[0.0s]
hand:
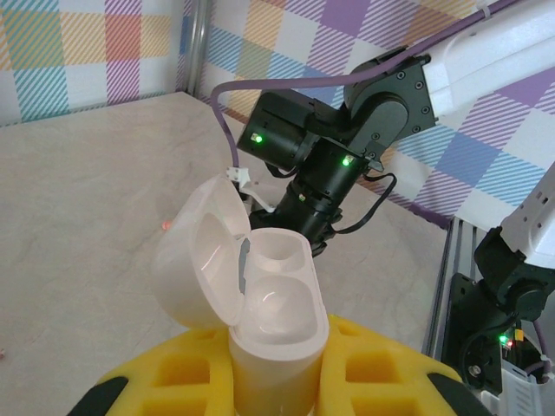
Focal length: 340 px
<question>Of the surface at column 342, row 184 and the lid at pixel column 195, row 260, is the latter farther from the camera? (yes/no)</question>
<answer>No.</answer>
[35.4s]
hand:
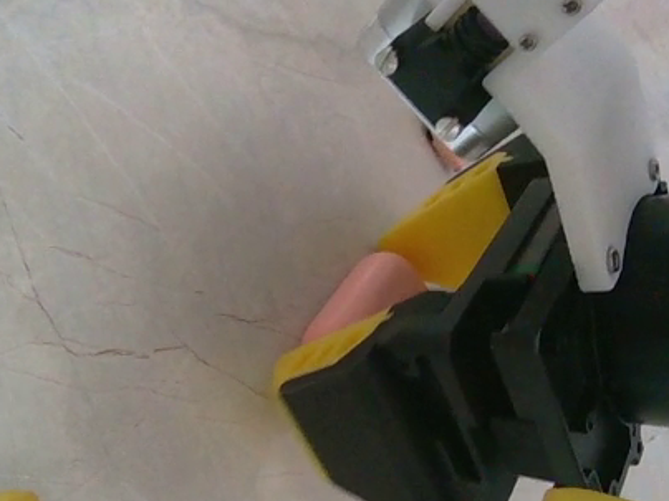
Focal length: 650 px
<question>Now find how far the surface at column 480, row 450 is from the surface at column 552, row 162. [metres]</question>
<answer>0.064 m.</answer>
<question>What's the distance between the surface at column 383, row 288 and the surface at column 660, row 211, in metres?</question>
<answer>0.096 m.</answer>
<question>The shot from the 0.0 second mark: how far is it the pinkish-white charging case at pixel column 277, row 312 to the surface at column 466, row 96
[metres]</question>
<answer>0.280 m.</answer>
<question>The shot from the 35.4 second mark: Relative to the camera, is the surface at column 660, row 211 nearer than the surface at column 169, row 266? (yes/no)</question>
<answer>Yes.</answer>
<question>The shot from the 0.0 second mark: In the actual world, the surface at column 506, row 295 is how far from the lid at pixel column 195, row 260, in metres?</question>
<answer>0.463 m.</answer>
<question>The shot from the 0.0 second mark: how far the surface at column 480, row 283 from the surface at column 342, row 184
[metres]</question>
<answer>0.271 m.</answer>
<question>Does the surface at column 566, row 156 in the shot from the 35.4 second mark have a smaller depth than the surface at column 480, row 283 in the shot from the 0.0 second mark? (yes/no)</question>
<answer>Yes.</answer>
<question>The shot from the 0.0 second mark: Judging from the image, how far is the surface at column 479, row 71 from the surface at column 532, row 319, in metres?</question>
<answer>0.319 m.</answer>
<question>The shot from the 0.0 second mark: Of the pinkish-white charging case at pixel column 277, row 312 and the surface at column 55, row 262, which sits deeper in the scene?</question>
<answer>The surface at column 55, row 262.</answer>
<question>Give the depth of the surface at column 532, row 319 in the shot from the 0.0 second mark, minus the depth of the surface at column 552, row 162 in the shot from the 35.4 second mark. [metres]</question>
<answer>0.270 m.</answer>
